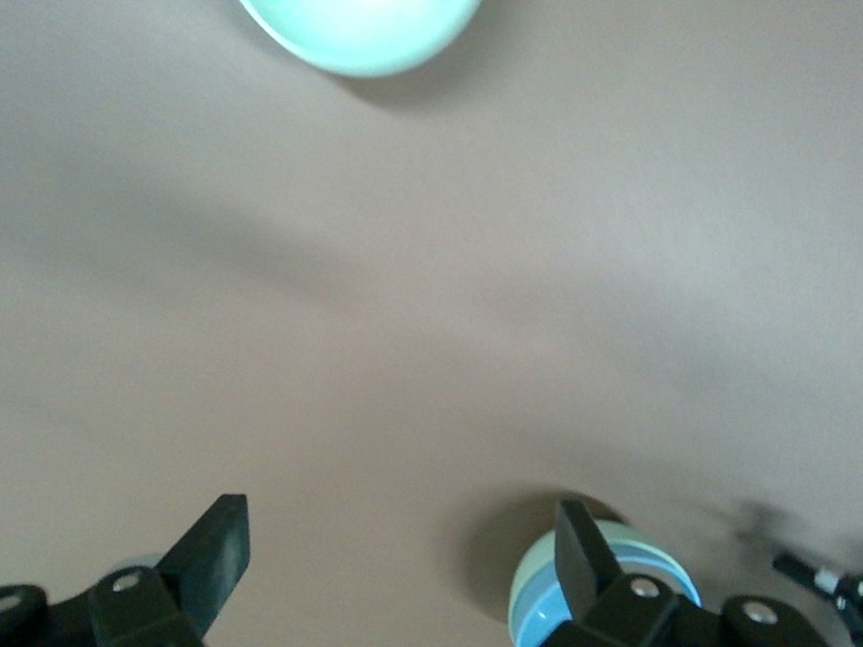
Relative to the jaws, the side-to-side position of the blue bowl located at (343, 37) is 0.04 m left.
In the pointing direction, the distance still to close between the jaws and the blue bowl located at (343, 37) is 0.15 m.
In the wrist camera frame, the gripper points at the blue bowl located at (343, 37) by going up.
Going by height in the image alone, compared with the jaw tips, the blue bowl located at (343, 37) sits higher.
